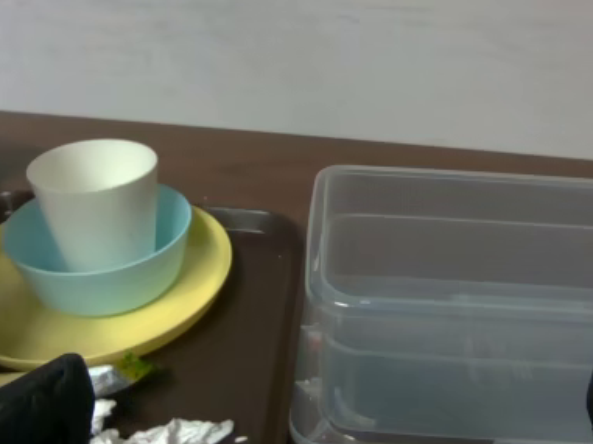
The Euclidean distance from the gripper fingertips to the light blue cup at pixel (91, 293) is 254 millimetres.
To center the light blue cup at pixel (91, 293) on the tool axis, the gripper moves 146 millimetres to the left and 99 millimetres down.
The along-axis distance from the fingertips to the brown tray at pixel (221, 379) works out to 152 millimetres.
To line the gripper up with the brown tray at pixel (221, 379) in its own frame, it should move 63 millimetres to the left and 137 millimetres down.
